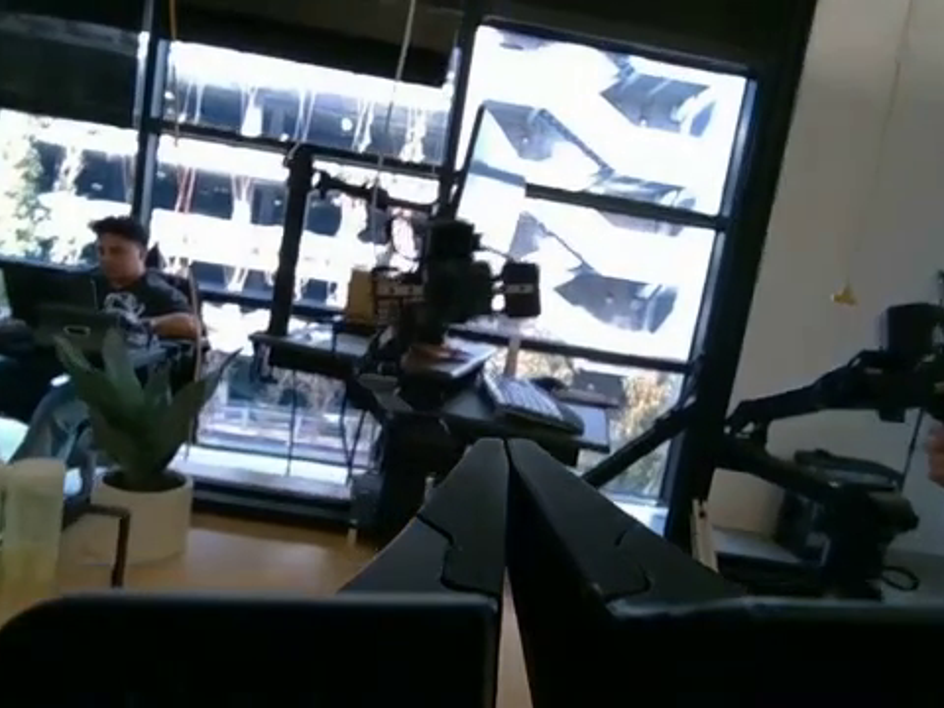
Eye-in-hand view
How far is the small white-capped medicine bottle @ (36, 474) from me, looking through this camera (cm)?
Estimated at 32 cm.
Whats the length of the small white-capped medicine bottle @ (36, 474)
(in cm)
7 cm, roughly.
